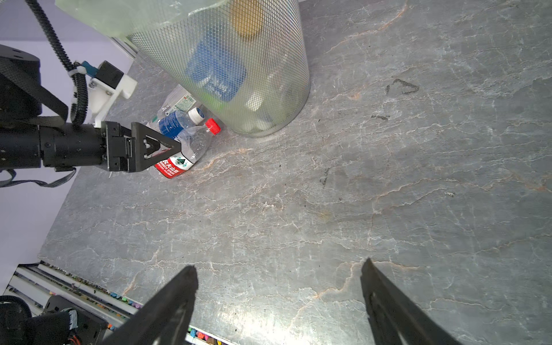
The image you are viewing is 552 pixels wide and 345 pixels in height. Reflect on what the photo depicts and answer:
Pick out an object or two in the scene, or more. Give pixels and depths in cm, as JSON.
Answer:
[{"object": "red label", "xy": [179, 161], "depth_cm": 41.2}]

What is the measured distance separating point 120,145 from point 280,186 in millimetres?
246

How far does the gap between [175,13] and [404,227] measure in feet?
1.134

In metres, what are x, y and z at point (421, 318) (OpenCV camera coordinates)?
(0.045, 0.045, 0.061)

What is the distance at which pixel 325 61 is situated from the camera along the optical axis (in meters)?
0.415

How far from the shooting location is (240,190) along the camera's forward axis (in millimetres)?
374

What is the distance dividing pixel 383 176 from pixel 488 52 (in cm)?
25.4

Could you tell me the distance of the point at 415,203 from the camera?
0.888 ft

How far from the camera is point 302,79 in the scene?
0.346 meters

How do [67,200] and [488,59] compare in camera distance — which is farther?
[67,200]

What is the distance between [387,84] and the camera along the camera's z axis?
348 mm

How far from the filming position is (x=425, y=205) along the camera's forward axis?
10.47 inches

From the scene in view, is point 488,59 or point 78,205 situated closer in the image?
point 488,59

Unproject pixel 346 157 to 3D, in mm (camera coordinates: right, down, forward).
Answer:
(113, -14, 326)

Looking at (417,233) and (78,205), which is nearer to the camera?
(417,233)

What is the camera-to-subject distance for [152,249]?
1.299 feet

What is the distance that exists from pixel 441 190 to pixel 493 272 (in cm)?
9.7

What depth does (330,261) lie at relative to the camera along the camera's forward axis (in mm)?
281
